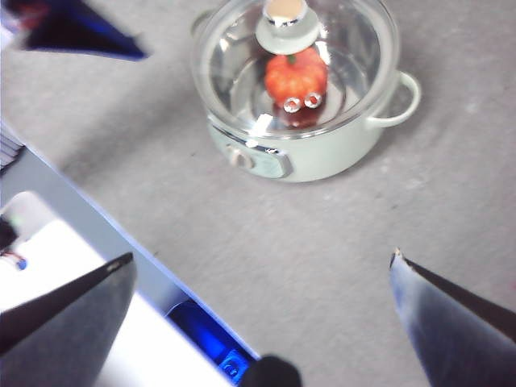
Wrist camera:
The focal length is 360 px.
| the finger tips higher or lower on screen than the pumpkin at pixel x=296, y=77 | lower |
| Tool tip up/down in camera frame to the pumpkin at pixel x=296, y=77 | up |
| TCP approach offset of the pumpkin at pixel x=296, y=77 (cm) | 34.9 |
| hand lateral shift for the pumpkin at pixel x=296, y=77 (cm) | right 4.0 |
